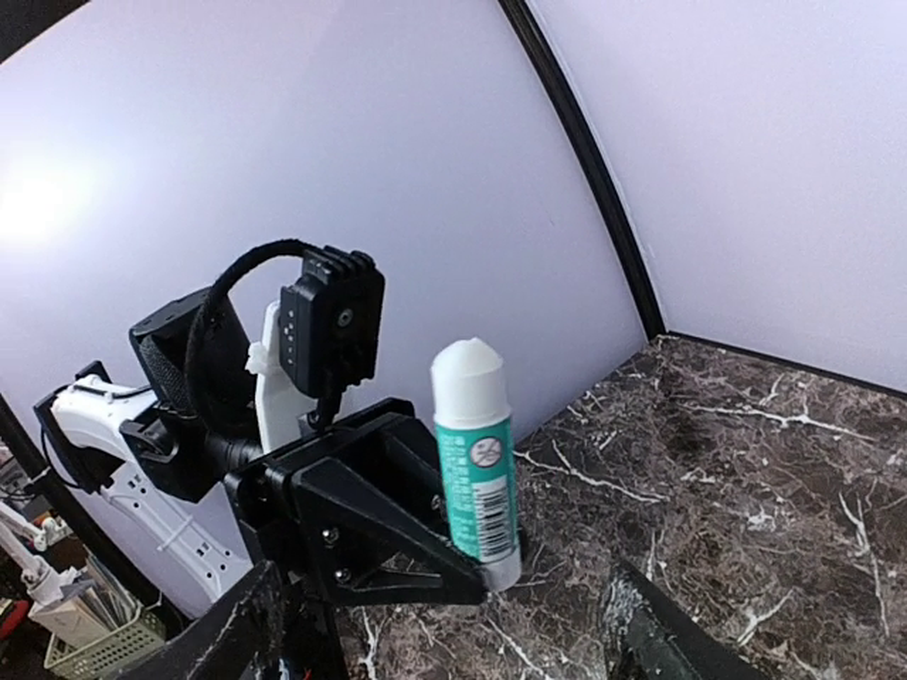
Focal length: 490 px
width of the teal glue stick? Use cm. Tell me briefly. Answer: Around 2.1 cm across.
